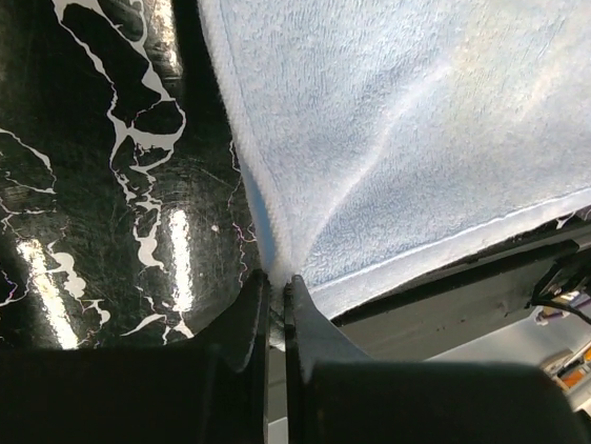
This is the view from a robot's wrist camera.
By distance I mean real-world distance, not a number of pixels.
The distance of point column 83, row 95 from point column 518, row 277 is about 40.4 cm.
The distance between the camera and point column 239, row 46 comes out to 13.5 cm.
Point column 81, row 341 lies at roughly 19.7 cm from the camera.
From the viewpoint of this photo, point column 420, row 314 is 35.3 cm away.
